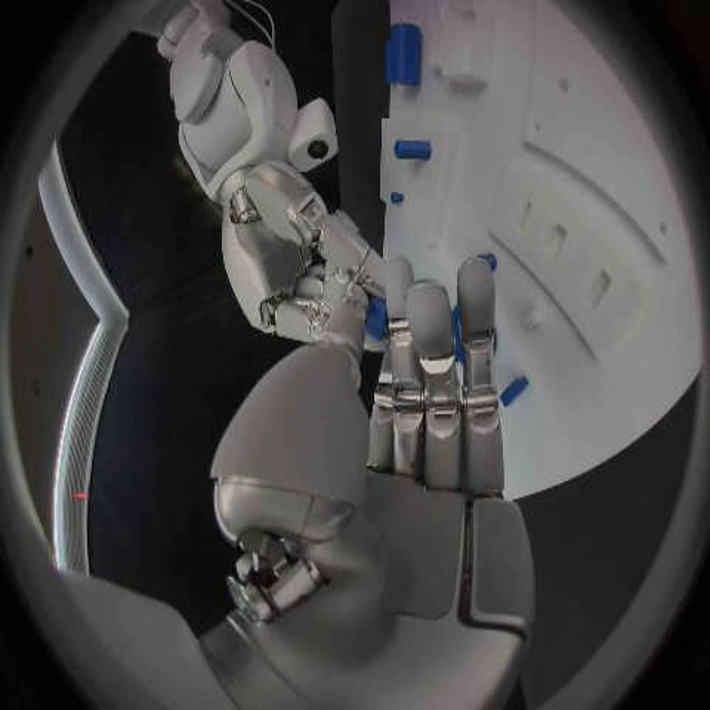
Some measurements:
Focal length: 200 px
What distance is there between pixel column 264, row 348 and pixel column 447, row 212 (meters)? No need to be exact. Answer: 0.82 meters.
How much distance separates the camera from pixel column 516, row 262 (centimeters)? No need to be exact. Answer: 12 centimeters.
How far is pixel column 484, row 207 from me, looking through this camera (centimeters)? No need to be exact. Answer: 13 centimeters.
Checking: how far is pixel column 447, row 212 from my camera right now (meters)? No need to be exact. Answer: 0.17 meters.
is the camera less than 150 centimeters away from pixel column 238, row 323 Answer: Yes.
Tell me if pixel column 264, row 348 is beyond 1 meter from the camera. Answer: No.
